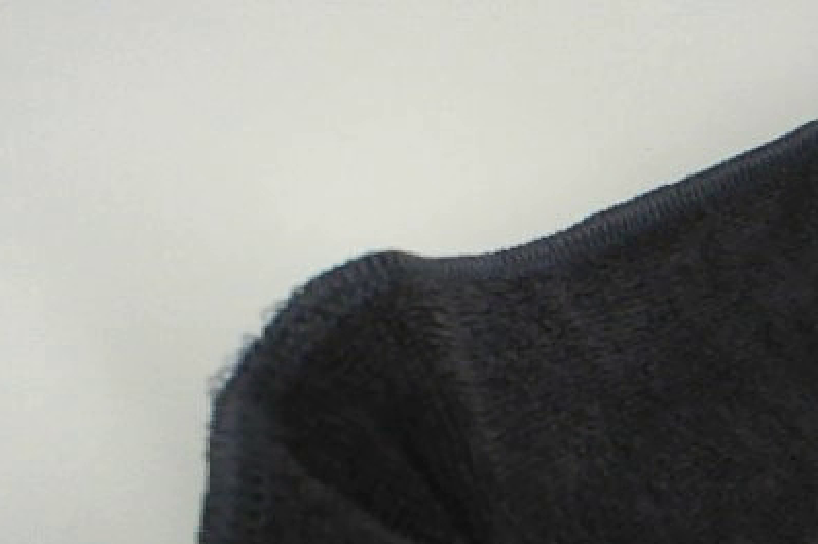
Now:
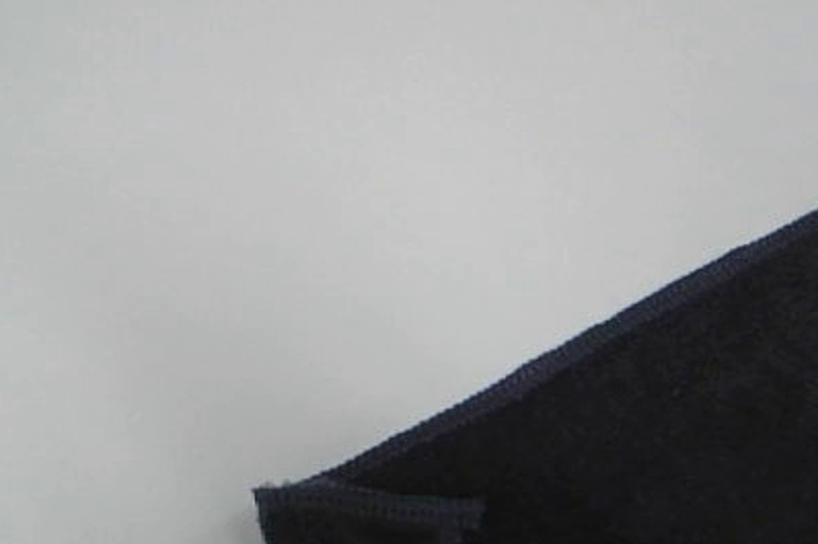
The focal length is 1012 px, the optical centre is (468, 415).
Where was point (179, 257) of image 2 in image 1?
[180, 330]
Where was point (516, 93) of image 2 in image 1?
[481, 175]
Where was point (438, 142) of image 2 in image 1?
[411, 221]
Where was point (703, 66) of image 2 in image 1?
[648, 149]
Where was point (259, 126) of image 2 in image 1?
[250, 207]
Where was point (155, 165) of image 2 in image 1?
[156, 244]
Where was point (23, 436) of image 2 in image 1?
[44, 496]
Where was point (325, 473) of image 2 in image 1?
moved
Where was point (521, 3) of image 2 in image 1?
[484, 90]
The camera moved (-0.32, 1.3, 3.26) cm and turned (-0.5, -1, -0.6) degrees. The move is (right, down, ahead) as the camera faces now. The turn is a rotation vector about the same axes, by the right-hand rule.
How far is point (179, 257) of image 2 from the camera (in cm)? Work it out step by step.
In image 1: (180, 330)
Lens distortion: small
Corrected for the turn = (180, 330) rotated by (0.5, 1, 0.6) degrees = (200, 319)
Shift in y = 319 − 257 = 62 px
Pixels from centre = 319 − 415 = -96 px
Depth = (focal length × move down − pixels from centre × move ahead) / shift = (1012 × 1.3 − (-96) × 3.26) / 62 = (1315.6 − (-312.96)) / 62 = 1628.56 / 62 = 26.3 cm
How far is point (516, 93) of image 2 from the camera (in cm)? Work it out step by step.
In image 1: (481, 175)
Lens distortion: small
Corrected for the turn = (481, 175) rotated by (0.5, 1, 0.6) degrees = (501, 166)
Shift in y = 166 − 93 = 73 px
Pixels from centre = 166 − 415 = -249 px
Depth = (focal length × move down − pixels from centre × move ahead) / shift = (1012 × 1.3 − (-249) × 3.26) / 73 = (1315.6 − (-811.74)) / 73 = 2127.34 / 73 = 29.1 cm
